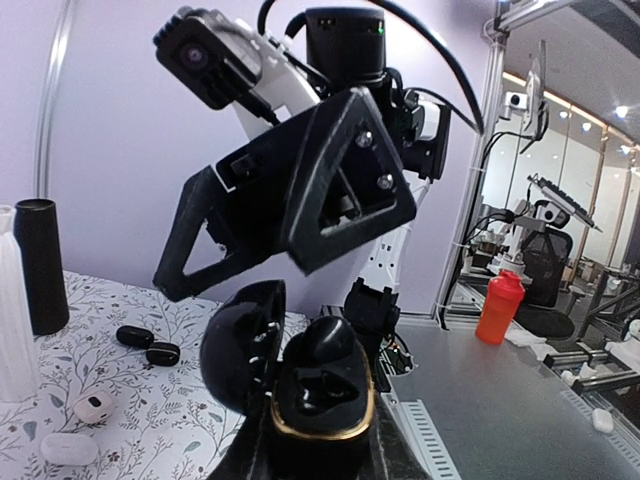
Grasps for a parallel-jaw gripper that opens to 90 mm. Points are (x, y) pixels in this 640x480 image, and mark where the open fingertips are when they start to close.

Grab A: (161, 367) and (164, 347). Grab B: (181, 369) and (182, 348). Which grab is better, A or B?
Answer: A

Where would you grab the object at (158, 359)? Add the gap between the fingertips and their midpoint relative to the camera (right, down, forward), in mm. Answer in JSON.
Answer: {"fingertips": [[141, 355], [185, 358]], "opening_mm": 71, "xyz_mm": [-238, 188, 468]}

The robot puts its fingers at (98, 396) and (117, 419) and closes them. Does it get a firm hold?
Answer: Yes

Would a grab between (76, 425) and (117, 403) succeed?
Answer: Yes

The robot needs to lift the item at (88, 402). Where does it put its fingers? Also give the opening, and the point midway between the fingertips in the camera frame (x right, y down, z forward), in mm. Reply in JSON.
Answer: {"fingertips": [[72, 426], [119, 399]], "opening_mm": 79, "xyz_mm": [-270, 217, 319]}

